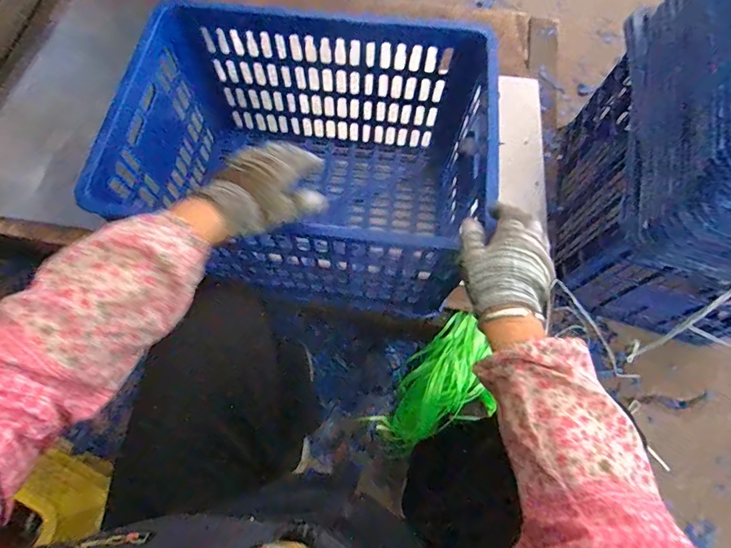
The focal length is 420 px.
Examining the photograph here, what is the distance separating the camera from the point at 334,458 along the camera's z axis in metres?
0.786

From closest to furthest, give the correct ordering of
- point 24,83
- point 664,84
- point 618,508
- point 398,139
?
point 618,508 < point 664,84 < point 398,139 < point 24,83

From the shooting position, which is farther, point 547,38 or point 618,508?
point 547,38

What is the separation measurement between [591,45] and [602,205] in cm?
70.0

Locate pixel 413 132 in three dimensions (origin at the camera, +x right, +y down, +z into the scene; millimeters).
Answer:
(92, -277, 810)

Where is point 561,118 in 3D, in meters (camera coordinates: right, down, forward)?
(0.531, -0.426, 1.149)

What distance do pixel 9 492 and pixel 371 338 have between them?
615mm

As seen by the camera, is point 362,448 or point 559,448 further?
point 362,448

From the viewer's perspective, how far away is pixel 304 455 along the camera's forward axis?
0.764m

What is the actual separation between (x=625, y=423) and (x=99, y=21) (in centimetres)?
143.6

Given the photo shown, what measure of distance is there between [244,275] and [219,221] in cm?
33.4

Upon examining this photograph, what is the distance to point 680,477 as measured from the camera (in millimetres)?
827

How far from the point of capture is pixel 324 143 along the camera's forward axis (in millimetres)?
844

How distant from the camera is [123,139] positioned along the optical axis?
0.545 metres

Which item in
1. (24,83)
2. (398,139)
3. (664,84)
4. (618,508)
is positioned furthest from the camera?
(24,83)

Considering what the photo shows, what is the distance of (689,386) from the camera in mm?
873

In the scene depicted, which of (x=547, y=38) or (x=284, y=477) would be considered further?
(x=547, y=38)

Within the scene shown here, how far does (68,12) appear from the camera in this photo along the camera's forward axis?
1.053 meters

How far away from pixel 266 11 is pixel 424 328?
23.90 inches

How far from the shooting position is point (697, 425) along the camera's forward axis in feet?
2.781

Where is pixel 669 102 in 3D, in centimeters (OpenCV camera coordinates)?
(45.7, -25.9, 64.0)

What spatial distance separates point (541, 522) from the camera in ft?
0.992

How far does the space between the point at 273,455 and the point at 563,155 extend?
3.040 ft
